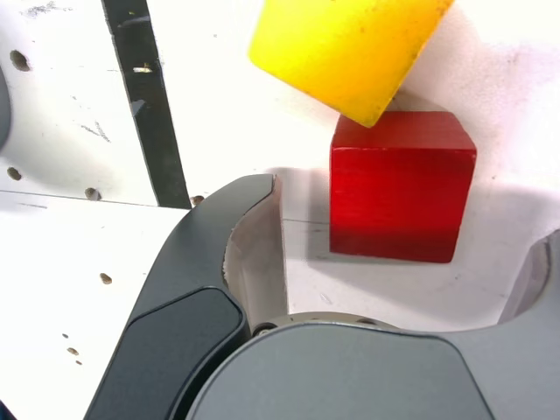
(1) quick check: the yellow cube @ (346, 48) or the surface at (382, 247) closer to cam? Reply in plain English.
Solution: Between the yellow cube @ (346, 48) and the surface at (382, 247), the lens is nearest to the yellow cube @ (346, 48).
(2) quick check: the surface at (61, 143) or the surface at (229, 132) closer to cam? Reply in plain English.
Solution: Between the surface at (61, 143) and the surface at (229, 132), the lens is nearest to the surface at (229, 132).
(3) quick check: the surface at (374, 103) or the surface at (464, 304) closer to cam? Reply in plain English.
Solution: Between the surface at (374, 103) and the surface at (464, 304), the lens is nearest to the surface at (374, 103).
